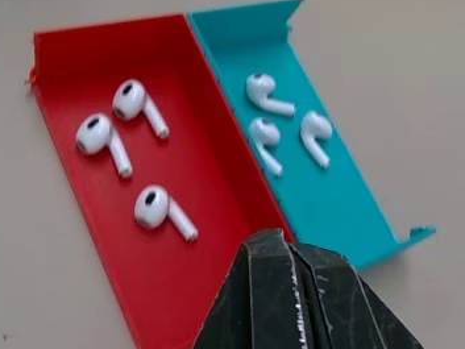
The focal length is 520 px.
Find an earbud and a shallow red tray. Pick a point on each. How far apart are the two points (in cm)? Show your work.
Earbud: at (96, 136), depth ≈ 23.3 cm
Shallow red tray: at (165, 278), depth ≈ 22.9 cm
Difference across the image ≈ 7.1 cm
Depth difference = 23.3 - 22.9 = 0.4 cm
Distance = sqrt(difference across the image^2 + depth difference^2) = sqrt(7.1^2 + 0.4^2) = 7.1 cm
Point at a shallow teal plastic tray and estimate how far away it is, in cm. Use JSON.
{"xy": [331, 210], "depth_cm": 27.0}
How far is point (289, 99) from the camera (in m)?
0.291
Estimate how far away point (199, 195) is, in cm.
24.9
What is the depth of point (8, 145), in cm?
23.2
